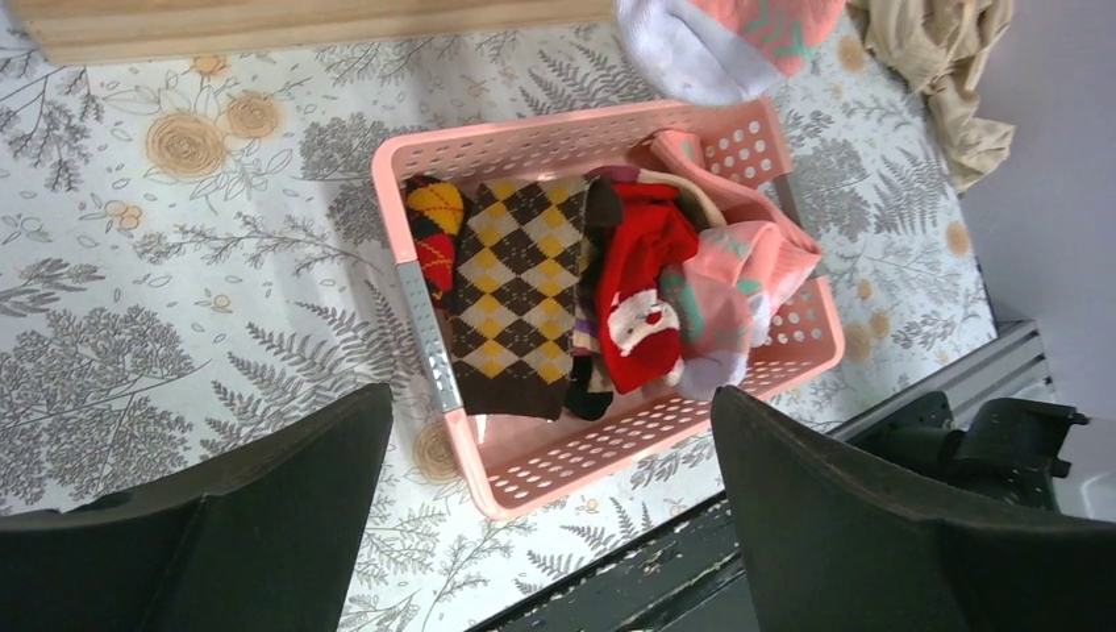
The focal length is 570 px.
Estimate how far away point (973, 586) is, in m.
0.057
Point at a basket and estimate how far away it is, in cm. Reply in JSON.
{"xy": [528, 460], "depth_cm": 37.2}
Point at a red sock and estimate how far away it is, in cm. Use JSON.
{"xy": [653, 244], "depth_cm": 39.5}
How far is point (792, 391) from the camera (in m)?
0.504
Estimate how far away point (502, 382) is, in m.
0.365
